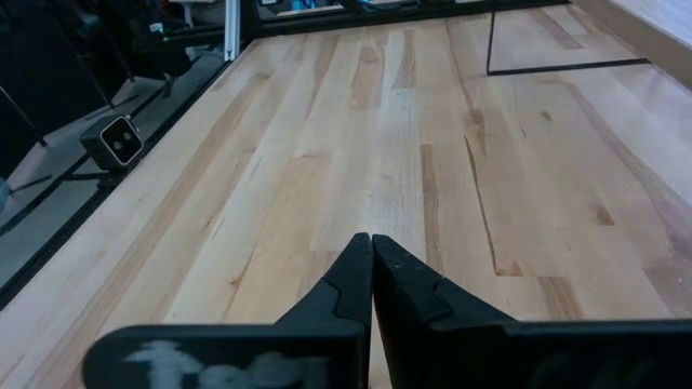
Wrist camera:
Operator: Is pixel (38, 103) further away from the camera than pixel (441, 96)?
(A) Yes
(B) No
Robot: (A) Yes
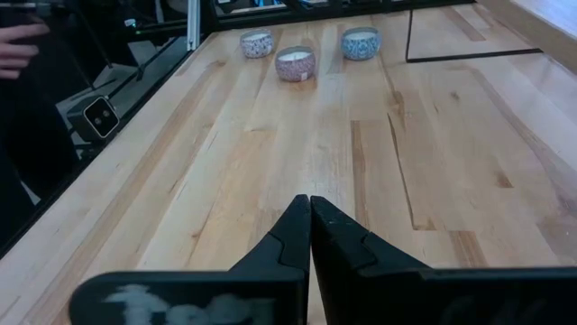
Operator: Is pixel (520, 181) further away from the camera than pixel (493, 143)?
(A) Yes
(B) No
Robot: (B) No
